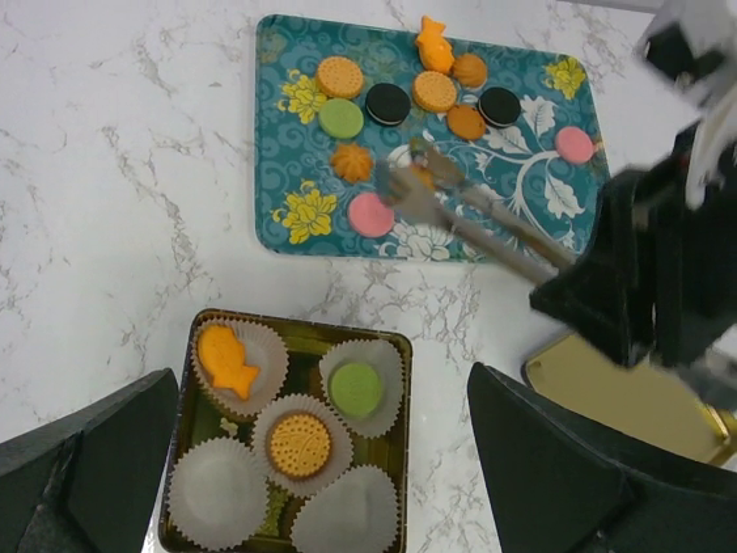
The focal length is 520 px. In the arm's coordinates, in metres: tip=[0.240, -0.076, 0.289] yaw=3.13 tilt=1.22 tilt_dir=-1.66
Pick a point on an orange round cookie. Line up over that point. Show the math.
Orange round cookie: pixel (339, 77)
Where the gripper would land: (259, 449)
Gap right in the image ≈ 0.067 m
Gap up in the image ≈ 0.361 m
Image right, in the arm's axes = (cos(yaw), sin(yaw)) = (cos(3.13), sin(3.13)) = (-1.000, 0.012)
Image up, in the arm's axes = (-sin(yaw), cos(yaw)) = (-0.012, -1.000)
Move = gap right × image right + gap up × image up = 0.067 × (-1.000, 0.012) + 0.361 × (-0.012, -1.000) = (-0.071, -0.360) m
Goal = tip + move = (0.240, -0.076) + (-0.071, -0.360) = (0.169, -0.436) m
Length of the move = √((-0.071)² + (-0.360)²) = 0.367 m
Lined up already (within 0.02 m)? 0.367 ≥ 0.02, so no
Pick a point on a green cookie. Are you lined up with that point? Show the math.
Green cookie: pixel (354, 383)
Where the gripper would land: (259, 449)
Gap right in the image ≈ 0.076 m
Gap up in the image ≈ 0.055 m
Image right, in the arm's axes = (cos(yaw), sin(yaw)) = (cos(3.13), sin(3.13)) = (-1.000, 0.012)
Image up, in the arm's axes = (-sin(yaw), cos(yaw)) = (-0.012, -1.000)
Move = gap right × image right + gap up × image up = 0.076 × (-1.000, 0.012) + 0.055 × (-0.012, -1.000) = (-0.077, -0.054) m
Goal = tip + move = (0.240, -0.076) + (-0.077, -0.054) = (0.163, -0.130) m
Length of the move = √((-0.077)² + (-0.054)²) = 0.094 m
Lined up (within 0.02 m)? 0.094 ≥ 0.02, so no
